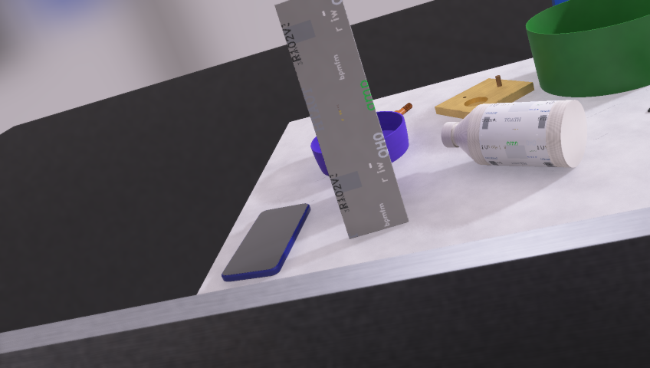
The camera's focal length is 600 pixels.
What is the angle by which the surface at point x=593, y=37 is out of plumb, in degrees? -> 2 deg
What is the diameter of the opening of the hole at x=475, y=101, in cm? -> 3.3 centimetres
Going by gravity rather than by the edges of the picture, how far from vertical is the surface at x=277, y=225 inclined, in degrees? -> 90 deg
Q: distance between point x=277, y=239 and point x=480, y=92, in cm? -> 39.7 centimetres
